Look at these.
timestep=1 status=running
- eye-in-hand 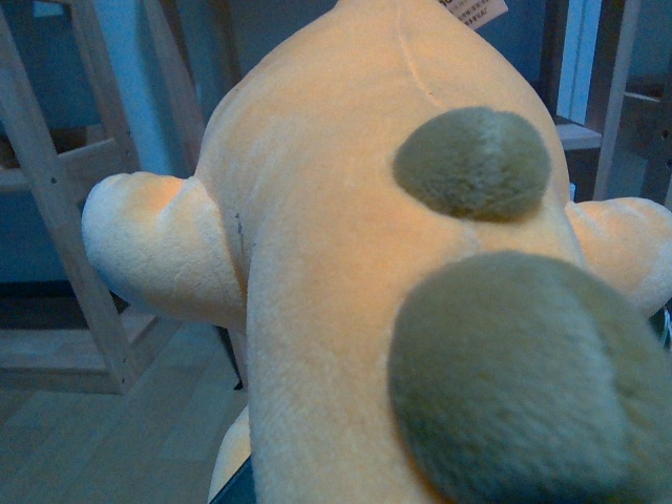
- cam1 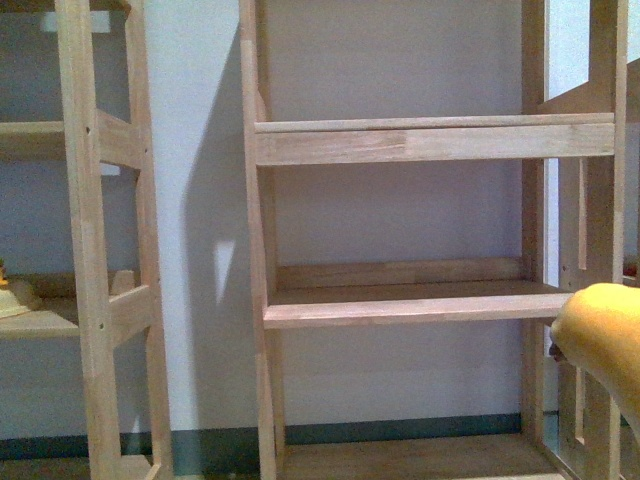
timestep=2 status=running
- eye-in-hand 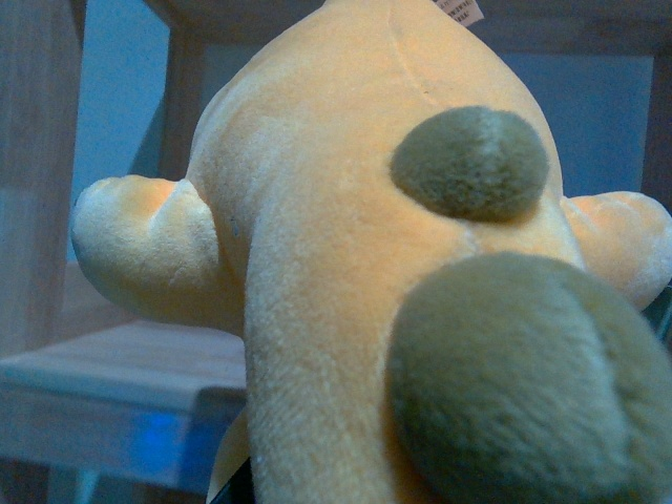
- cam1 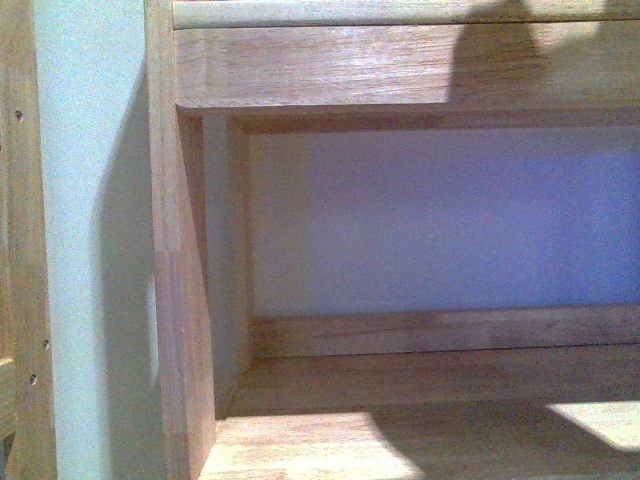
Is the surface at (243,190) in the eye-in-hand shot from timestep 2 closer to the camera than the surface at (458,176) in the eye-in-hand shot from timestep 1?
no
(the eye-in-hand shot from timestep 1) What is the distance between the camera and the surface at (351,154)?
7.2 cm
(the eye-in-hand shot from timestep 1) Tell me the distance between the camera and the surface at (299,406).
6.0 cm
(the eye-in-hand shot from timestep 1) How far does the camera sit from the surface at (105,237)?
11.1 cm
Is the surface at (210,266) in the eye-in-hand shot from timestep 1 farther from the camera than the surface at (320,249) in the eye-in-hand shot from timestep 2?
yes
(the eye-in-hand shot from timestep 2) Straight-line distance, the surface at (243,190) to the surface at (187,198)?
3.1 cm
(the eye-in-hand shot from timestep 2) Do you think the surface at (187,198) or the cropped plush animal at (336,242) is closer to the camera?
the cropped plush animal at (336,242)
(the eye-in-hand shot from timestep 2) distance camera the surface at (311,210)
6.9 cm
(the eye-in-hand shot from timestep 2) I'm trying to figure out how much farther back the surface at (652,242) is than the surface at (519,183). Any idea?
7.6 cm
